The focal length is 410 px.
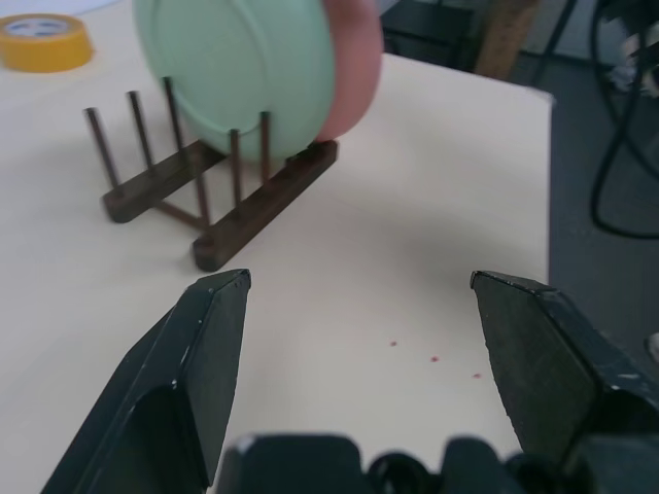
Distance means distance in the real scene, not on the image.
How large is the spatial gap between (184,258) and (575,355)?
0.922 ft

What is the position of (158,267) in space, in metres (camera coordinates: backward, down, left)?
(-0.295, 0.013, 0.124)

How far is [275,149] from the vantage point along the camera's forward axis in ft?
1.08

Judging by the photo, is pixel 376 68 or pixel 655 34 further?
pixel 376 68

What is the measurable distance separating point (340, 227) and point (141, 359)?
287mm

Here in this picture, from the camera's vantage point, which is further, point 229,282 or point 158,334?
point 229,282

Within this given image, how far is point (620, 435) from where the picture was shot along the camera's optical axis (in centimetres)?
6.1

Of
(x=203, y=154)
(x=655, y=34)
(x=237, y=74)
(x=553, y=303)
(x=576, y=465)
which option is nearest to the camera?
(x=576, y=465)

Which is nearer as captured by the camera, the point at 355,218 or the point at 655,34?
the point at 655,34

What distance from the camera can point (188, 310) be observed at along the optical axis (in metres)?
0.07

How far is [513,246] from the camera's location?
0.35 metres

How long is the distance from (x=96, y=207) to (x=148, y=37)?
14.1 centimetres

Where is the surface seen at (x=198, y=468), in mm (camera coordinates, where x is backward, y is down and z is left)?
(-68, 38, 22)

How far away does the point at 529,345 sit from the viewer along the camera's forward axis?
0.08 metres

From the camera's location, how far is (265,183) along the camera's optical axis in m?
0.34

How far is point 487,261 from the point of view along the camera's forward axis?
33.3cm

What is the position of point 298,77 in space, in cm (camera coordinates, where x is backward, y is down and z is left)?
(-28.1, -12.0, 2.1)

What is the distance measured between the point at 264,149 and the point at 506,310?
266 millimetres

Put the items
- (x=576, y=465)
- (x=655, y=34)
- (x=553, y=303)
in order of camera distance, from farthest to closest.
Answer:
(x=655, y=34) → (x=553, y=303) → (x=576, y=465)

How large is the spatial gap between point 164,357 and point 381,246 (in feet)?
0.92

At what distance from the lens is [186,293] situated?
0.256 ft

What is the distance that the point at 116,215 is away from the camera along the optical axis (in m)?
0.31

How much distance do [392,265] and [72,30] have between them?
50.9 cm
